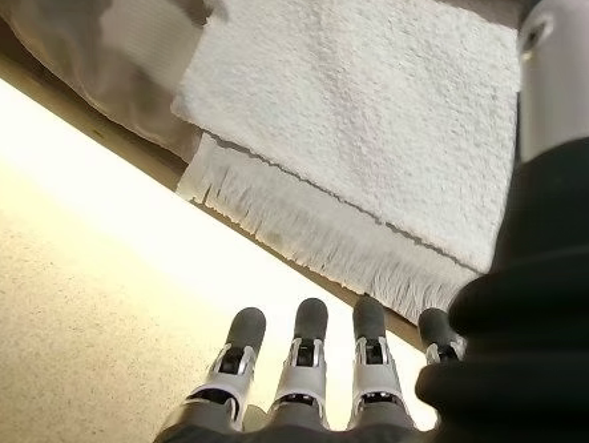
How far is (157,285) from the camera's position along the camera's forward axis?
0.539 meters

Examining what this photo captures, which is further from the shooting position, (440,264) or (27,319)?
(27,319)

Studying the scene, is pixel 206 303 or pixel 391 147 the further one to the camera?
pixel 206 303

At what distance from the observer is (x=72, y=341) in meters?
0.500

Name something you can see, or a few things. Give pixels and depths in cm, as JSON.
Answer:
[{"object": "fringed towel", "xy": [354, 117], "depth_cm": 30.7}]

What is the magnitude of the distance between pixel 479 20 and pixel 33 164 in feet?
1.813

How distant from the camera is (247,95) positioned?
328 mm

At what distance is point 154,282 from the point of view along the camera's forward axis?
540 mm

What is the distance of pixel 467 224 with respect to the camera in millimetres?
297

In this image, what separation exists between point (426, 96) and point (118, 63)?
0.804ft

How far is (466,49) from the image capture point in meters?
0.277

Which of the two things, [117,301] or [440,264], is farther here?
[117,301]

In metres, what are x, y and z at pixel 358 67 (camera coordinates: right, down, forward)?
(0.049, -0.115, 0.301)

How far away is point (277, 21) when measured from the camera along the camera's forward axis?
0.317 m

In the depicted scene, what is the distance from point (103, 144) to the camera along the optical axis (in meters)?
0.421

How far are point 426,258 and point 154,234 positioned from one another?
1.238 ft

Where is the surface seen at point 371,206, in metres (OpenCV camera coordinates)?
(0.061, -0.011, 0.312)

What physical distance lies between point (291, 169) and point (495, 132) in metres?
0.155
